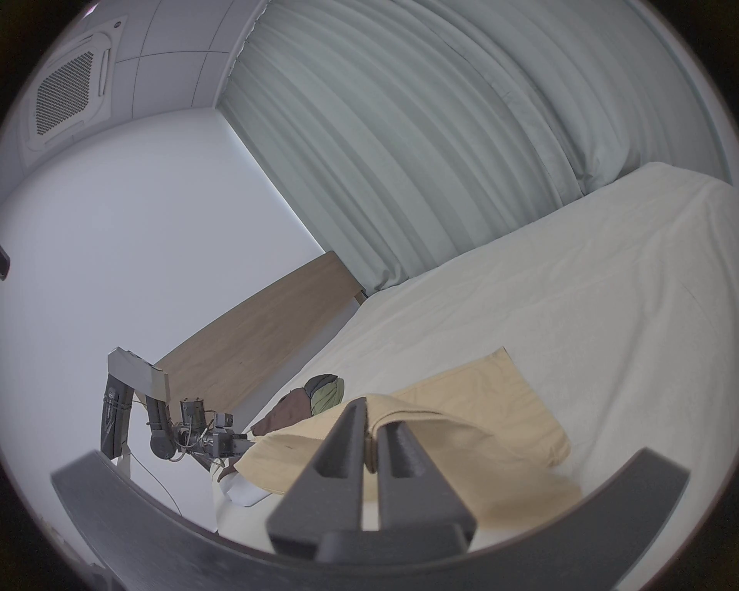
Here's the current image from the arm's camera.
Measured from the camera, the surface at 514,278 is 504 millimeters away.
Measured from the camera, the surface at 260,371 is 914 millimeters away.
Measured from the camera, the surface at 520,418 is 191 millimeters away.
